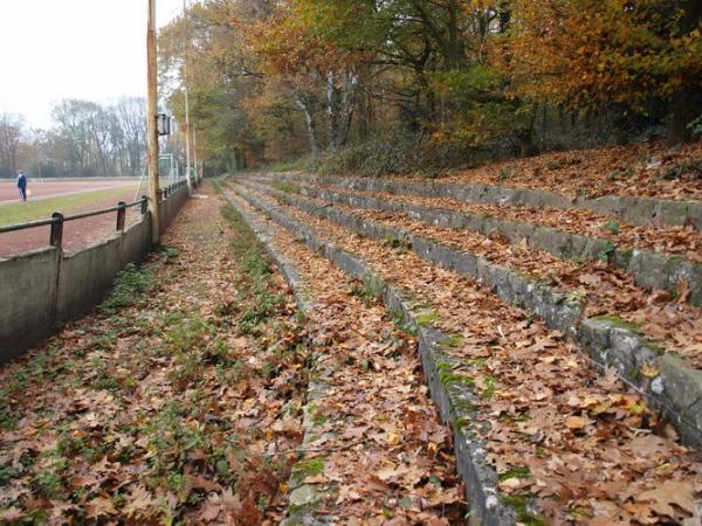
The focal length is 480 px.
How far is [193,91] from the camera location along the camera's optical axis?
35062 mm

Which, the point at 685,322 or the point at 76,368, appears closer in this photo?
the point at 685,322

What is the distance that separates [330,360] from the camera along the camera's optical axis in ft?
13.4

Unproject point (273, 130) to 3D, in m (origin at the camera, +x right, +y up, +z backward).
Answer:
(-5.45, 9.30, -33.88)

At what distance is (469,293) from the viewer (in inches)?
181

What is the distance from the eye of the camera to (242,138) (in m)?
39.2

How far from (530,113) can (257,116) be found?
23.5 meters

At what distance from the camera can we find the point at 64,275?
5.98 meters

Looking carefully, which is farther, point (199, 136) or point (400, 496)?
point (199, 136)

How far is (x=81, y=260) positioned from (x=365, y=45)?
9342 mm

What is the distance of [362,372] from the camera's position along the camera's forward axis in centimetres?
388

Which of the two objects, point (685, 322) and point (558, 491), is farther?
point (685, 322)

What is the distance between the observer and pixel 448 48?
41.1ft

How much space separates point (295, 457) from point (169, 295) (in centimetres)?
556

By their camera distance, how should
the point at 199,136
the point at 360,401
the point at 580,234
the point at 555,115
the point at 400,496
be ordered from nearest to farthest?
the point at 400,496, the point at 360,401, the point at 580,234, the point at 555,115, the point at 199,136

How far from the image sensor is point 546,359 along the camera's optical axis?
10.2ft

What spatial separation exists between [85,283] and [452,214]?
17.4ft

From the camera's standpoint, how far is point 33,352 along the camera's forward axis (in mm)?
5164

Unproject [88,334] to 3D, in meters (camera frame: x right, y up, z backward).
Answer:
(-3.22, -0.88, -5.92)

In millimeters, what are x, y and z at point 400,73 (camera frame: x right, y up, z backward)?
(1848, 7065, -17969)

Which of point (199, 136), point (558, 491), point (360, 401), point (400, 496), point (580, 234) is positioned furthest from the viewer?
point (199, 136)

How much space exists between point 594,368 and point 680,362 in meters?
0.64

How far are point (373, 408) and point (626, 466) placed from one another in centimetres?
161
